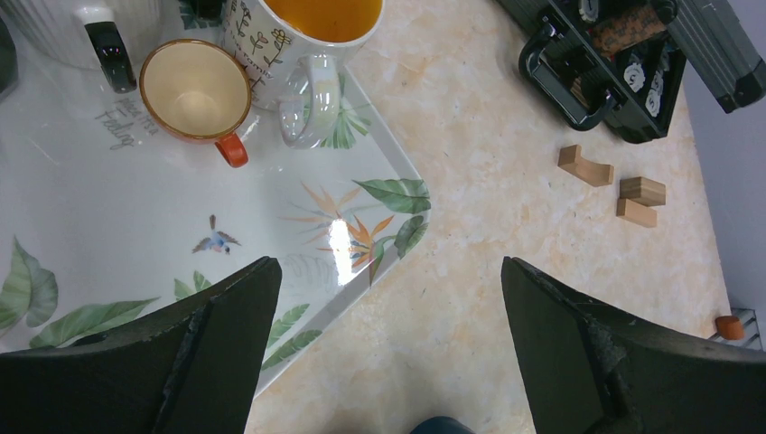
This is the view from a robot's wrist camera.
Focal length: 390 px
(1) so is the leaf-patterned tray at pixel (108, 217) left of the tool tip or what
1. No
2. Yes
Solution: 2
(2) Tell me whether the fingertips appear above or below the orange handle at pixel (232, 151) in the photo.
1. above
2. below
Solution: 2
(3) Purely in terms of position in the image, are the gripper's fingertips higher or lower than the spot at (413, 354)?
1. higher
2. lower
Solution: 1
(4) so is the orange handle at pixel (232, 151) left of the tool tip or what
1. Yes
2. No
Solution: 1
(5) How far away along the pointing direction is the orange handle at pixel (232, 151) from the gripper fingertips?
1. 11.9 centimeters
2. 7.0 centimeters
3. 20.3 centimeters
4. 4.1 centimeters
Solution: 1
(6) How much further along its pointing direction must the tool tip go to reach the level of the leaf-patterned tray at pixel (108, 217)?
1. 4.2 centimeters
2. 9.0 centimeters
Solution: 2
